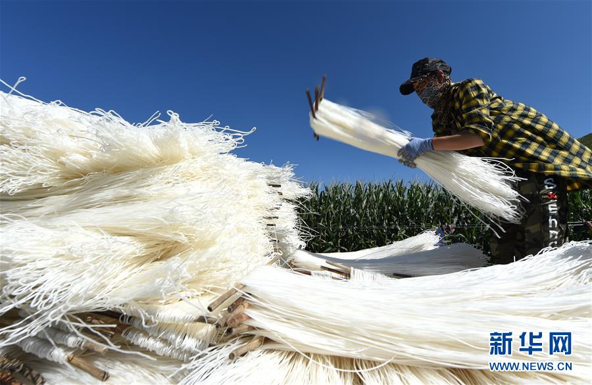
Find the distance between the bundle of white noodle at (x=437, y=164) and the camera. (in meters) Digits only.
1.356
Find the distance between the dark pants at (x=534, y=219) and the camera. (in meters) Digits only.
1.275
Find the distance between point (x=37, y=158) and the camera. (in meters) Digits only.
1.046
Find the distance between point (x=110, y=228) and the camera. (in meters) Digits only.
0.948
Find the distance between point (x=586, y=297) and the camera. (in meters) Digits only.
0.854
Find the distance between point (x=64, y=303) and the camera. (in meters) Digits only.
0.816
